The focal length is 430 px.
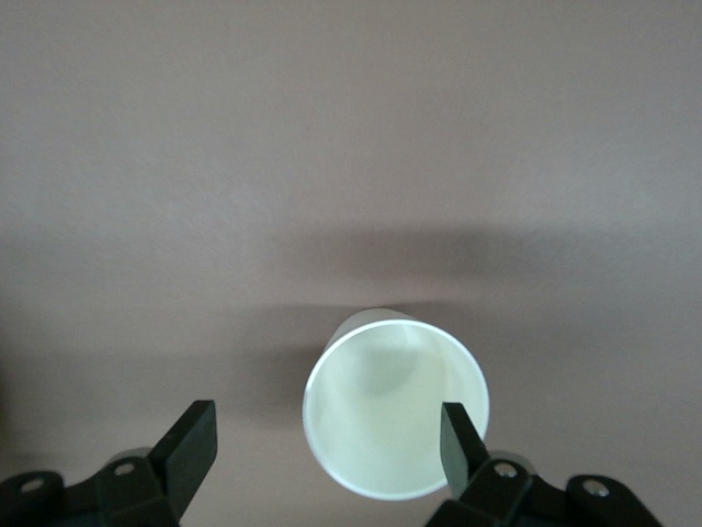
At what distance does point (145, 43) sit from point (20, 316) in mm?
172

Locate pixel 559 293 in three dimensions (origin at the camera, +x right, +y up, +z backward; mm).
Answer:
(126, -16, -260)

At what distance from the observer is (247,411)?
0.256 m

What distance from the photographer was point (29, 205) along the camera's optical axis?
239 mm

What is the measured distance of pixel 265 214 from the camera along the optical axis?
0.246 meters

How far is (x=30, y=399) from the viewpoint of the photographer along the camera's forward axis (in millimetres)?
249

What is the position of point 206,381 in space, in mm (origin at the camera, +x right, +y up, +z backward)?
(-88, -68, -254)

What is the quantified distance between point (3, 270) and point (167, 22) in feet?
0.554

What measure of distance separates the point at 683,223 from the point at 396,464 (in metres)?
0.228

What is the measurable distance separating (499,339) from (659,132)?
0.158 metres

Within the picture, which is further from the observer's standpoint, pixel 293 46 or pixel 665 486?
pixel 665 486

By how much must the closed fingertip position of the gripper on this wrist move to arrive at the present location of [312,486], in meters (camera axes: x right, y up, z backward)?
(-0.016, -0.074, -0.099)

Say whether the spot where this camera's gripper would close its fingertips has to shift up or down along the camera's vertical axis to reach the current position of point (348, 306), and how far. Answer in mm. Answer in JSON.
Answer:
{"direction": "up", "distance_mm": 39}

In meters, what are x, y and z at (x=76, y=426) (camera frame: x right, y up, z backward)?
(-0.167, -0.095, -0.252)

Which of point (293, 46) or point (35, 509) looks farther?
point (293, 46)

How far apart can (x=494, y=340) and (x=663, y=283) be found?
0.368ft

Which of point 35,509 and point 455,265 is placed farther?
point 455,265

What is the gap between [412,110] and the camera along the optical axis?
24.5 centimetres

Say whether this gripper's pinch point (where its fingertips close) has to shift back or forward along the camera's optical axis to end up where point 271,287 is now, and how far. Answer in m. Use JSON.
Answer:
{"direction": "forward", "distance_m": 0.086}

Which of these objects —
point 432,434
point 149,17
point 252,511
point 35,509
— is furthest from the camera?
point 252,511

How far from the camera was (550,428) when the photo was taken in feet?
0.877

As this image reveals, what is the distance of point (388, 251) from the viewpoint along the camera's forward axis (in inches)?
9.92

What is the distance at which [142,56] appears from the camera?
23.5cm

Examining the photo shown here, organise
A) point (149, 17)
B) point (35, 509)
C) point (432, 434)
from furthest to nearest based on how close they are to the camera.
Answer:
1. point (149, 17)
2. point (432, 434)
3. point (35, 509)

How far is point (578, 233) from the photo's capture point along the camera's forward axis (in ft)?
0.842

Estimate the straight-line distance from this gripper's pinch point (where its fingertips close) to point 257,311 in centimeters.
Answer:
10.5

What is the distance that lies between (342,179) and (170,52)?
4.68 inches
